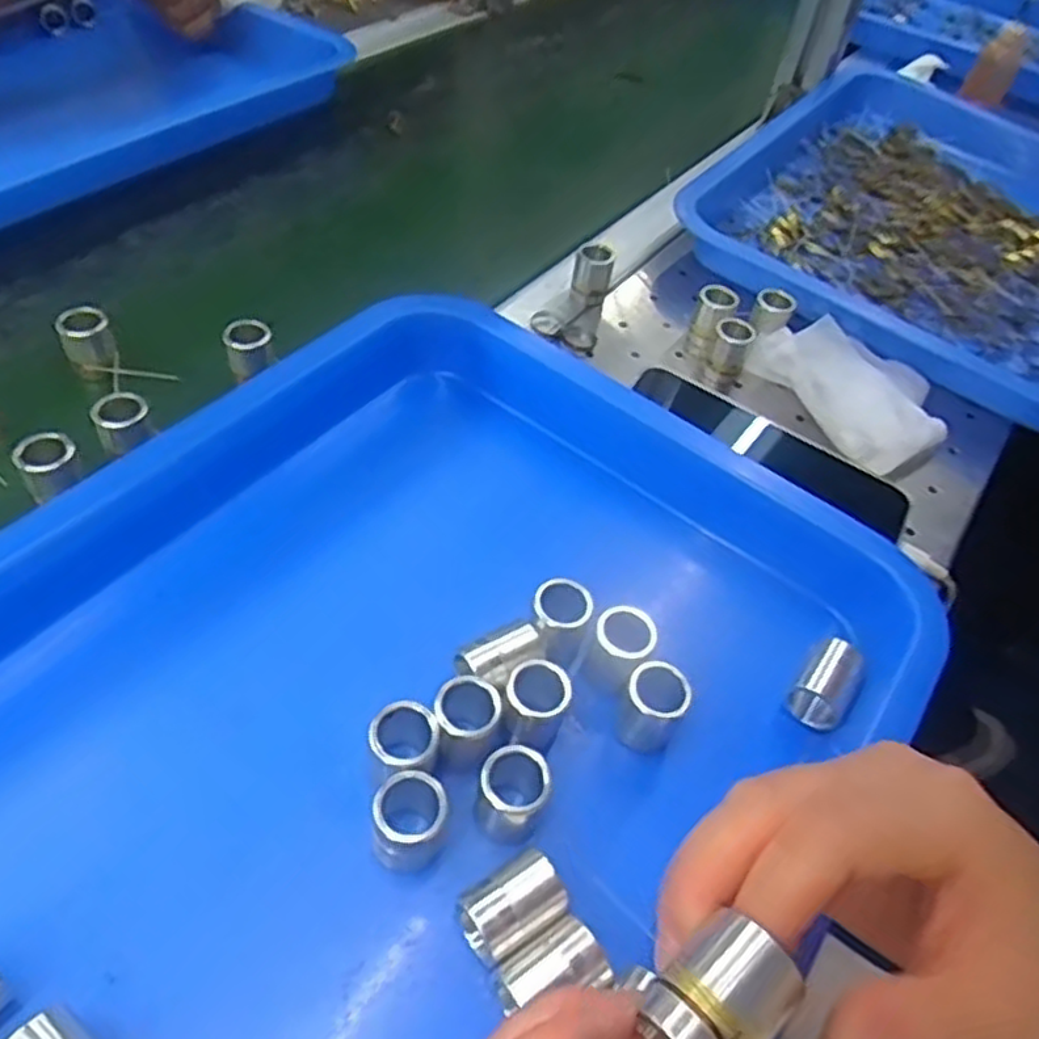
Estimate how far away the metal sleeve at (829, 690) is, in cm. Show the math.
Edges: (851, 642), (803, 725)
Real size ≈ 3.9 cm
Size in the image = √((851 − 803)² + (725 − 642)²) = 96 px
Focal length ≈ 820 px
Depth = focal length × real size ÷ size in the image = 820 × 3.9 ÷ 96 = 33.3 cm
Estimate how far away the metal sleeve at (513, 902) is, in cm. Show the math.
Edges: (466, 941), (559, 876)
Real size ≈ 3.5 cm
Size in the image = √((559 − 466)² + (941 − 876)²) = 113 px
Depth = focal length × real size ÷ size in the image = 820 × 3.5 ÷ 113 = 25.4 cm
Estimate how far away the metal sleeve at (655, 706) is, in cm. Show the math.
Edges: (655, 660), (655, 752)
Real size ≈ 3.5 cm
Size in the image = 752 − 660 = 92 px
Depth = focal length × real size ÷ size in the image = 820 × 3.5 ÷ 92 = 31.2 cm
